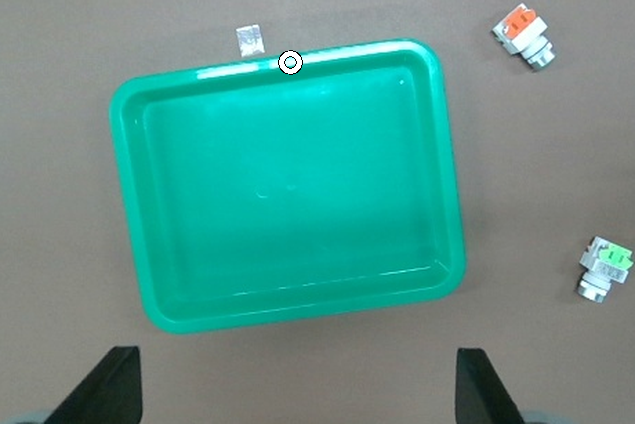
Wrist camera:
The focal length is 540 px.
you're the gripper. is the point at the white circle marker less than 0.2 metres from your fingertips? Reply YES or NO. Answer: NO
